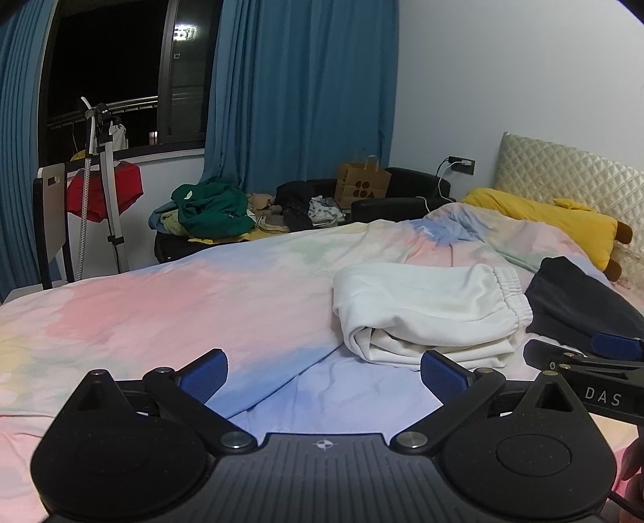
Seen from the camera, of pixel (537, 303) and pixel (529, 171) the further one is pixel (529, 171).
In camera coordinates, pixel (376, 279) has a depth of 54.2 centimetres.
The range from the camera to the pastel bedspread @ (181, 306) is 54.3 centimetres.
